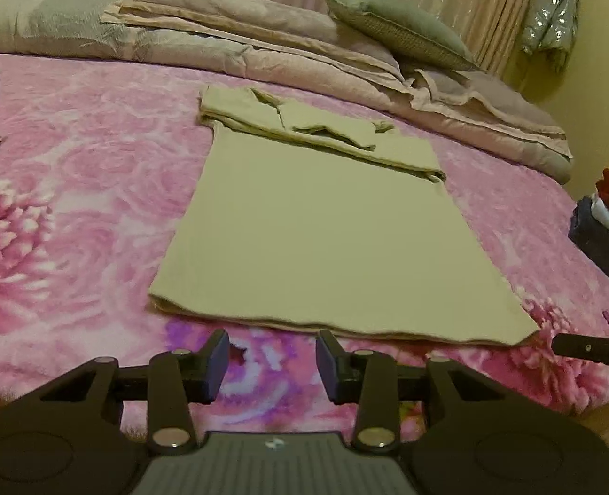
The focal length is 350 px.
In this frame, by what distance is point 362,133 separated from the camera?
0.590m

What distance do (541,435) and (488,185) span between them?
2.375 feet

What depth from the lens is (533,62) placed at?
1.571 metres

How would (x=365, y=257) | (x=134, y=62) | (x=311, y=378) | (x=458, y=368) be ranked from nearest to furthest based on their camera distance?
(x=458, y=368) < (x=311, y=378) < (x=365, y=257) < (x=134, y=62)

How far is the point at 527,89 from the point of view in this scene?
1713mm

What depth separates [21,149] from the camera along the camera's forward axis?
0.310 m

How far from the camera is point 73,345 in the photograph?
18.6cm

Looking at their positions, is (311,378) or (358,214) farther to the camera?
(358,214)

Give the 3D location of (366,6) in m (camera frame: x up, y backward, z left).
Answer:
(0.557, -0.666, -0.154)

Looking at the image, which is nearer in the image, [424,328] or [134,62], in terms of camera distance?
[424,328]

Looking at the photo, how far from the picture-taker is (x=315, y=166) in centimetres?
46.6

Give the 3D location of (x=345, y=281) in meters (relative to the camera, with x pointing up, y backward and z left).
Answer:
(-0.030, -0.309, -0.036)

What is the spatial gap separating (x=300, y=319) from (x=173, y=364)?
17.3 centimetres

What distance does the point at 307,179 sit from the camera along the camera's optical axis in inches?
17.02

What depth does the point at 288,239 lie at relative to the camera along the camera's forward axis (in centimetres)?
33.1

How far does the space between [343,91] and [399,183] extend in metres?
0.350

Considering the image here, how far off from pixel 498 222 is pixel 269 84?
53.8cm

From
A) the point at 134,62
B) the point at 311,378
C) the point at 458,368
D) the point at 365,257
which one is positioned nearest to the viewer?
the point at 458,368

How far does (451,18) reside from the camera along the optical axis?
1438mm

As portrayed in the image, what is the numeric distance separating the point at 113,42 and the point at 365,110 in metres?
0.588

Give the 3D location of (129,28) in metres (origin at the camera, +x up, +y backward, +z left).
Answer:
(0.486, -0.591, 0.371)

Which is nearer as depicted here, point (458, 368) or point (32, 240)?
point (458, 368)

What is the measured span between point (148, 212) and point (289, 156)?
0.225 meters
